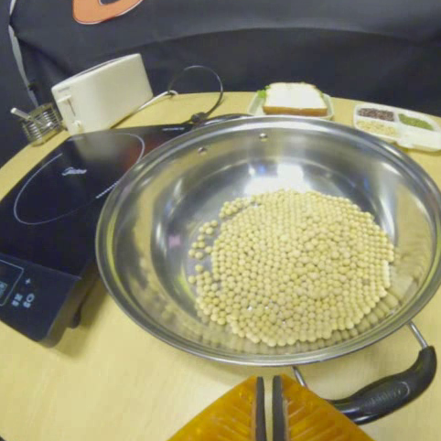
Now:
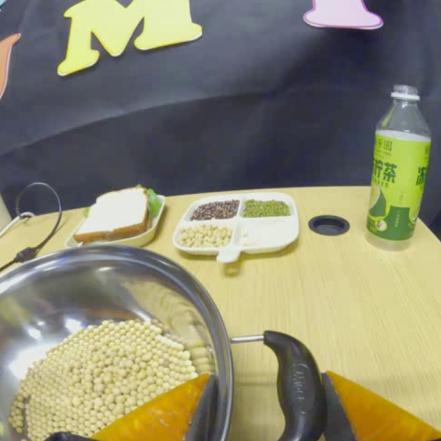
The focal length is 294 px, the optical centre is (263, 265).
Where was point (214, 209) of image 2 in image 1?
[375, 113]
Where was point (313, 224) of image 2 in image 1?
out of view
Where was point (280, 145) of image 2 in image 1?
[418, 82]
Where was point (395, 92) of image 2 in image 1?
out of view
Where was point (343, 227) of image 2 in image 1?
out of view
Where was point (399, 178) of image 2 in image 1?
out of view
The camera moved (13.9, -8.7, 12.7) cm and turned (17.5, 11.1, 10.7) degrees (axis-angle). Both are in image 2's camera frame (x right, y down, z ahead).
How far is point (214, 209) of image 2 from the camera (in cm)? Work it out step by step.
In image 1: (375, 113)
Lens distortion: too large to triangulate
Depth by eye ~ 42.9 cm
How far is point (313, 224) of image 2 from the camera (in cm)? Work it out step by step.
In image 1: out of view, so can't triangulate
Depth by eye ~ 39.3 cm
